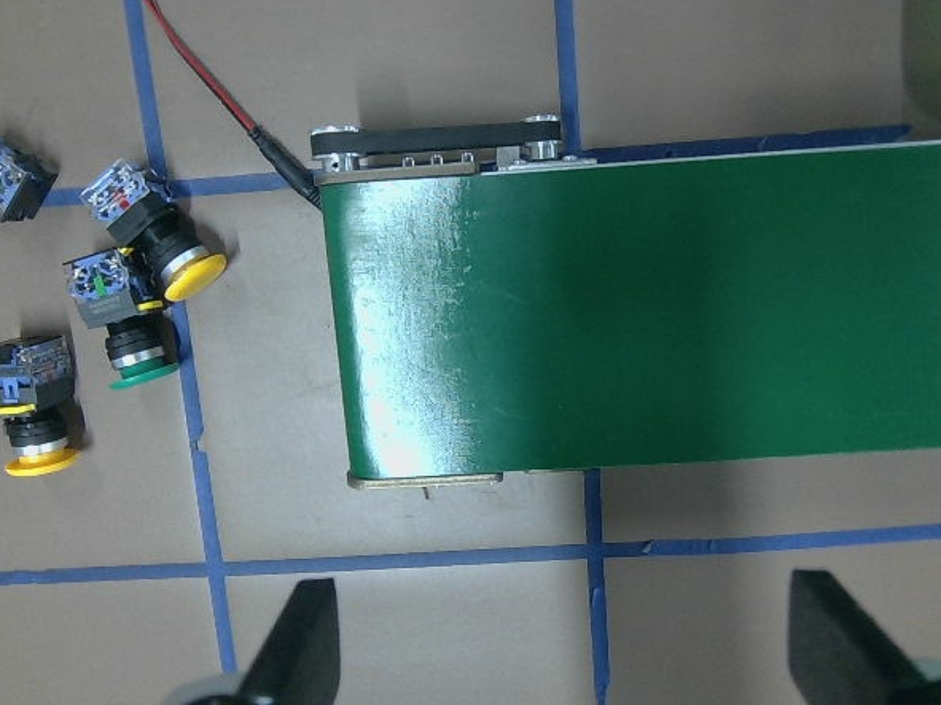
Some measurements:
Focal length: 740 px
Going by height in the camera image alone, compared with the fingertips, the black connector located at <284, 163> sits higher.
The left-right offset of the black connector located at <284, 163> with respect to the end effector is 0.137 meters to the left.
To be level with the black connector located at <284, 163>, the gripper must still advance 0.273 meters.
